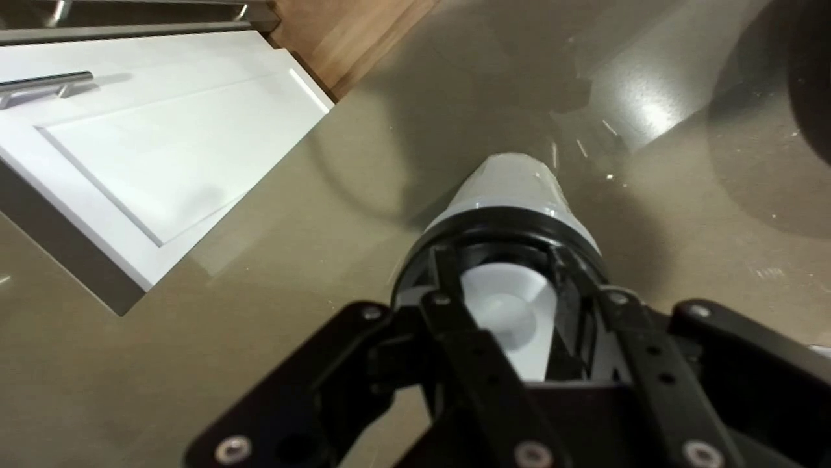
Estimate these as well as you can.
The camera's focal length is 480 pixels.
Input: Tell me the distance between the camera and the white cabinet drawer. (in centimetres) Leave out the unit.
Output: 51.7
